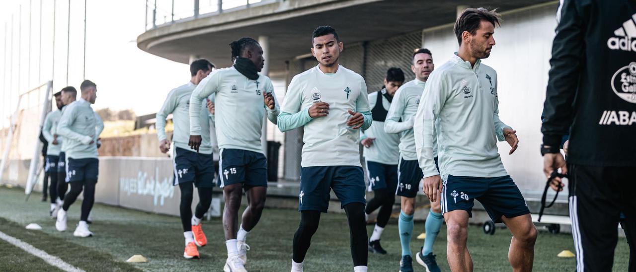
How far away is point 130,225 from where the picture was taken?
11.5 m

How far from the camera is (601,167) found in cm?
287

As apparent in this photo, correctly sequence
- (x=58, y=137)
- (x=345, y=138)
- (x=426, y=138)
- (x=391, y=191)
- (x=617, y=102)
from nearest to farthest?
(x=617, y=102) < (x=426, y=138) < (x=345, y=138) < (x=391, y=191) < (x=58, y=137)

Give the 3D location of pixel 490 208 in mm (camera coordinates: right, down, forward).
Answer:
(1059, 446, 4586)

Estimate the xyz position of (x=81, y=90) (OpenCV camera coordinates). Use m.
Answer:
(-3.25, -0.62, 10.27)

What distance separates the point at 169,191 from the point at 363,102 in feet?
28.8

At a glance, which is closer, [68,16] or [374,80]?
[374,80]

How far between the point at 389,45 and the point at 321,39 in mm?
13153

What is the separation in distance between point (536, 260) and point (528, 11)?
726 centimetres

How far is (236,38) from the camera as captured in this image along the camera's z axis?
63.1ft

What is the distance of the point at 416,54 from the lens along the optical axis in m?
7.39

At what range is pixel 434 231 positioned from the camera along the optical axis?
6.61 m

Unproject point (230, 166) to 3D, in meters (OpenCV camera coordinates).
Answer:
(-0.79, 0.28, 6.75)

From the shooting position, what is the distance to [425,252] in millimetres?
6586

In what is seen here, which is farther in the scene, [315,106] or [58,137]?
[58,137]

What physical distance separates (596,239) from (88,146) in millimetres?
8431

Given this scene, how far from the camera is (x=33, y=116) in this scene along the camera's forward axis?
2389 cm

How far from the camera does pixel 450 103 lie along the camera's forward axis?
15.2ft

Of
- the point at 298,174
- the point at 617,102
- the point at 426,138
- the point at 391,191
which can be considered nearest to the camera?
the point at 617,102

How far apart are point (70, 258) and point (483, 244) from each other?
16.5 feet

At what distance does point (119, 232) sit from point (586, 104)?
8331 millimetres

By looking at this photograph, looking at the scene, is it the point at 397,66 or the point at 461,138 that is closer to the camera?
the point at 461,138

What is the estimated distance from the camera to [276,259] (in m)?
7.55
